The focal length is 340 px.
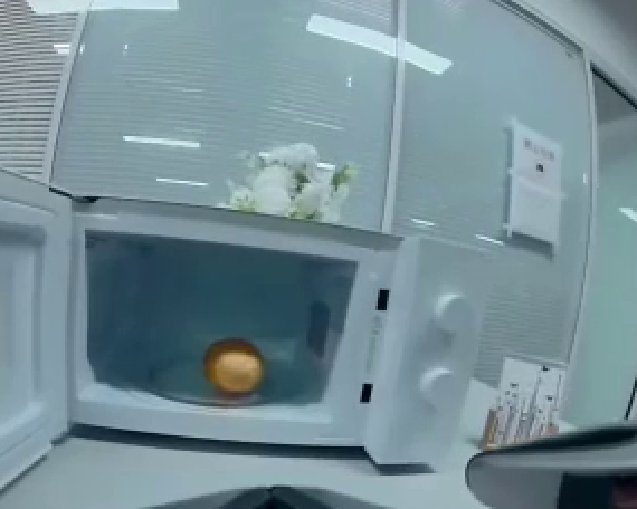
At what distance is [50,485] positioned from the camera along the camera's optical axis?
182mm

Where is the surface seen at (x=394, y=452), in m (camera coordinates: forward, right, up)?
(0.316, 0.086, -0.204)

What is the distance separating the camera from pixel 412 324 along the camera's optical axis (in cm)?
32.5

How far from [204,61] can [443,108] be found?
832mm

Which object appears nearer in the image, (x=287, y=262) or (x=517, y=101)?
(x=287, y=262)

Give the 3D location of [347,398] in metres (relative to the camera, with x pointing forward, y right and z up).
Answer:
(0.339, 0.034, -0.152)

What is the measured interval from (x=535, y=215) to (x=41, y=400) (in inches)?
63.70

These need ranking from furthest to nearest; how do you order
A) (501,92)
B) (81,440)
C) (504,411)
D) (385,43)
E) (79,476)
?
(501,92), (385,43), (504,411), (81,440), (79,476)

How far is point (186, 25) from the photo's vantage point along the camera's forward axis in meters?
0.987

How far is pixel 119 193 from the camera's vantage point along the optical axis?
2.975ft

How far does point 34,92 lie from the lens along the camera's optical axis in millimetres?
846

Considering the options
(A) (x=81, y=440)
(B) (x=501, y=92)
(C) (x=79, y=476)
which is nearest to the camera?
(C) (x=79, y=476)

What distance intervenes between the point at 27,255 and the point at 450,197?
48.51 inches

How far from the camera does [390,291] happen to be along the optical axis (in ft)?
1.162

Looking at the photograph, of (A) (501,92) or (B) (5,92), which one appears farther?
(A) (501,92)

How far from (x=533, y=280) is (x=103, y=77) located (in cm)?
172.3

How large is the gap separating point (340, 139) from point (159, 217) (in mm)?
892

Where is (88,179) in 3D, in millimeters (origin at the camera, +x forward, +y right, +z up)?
(883, -673, 253)

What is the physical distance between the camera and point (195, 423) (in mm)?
297

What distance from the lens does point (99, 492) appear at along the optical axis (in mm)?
195

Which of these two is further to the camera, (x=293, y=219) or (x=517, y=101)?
(x=517, y=101)

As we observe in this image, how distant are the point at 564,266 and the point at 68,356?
175.3 centimetres

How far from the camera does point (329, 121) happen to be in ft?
3.586
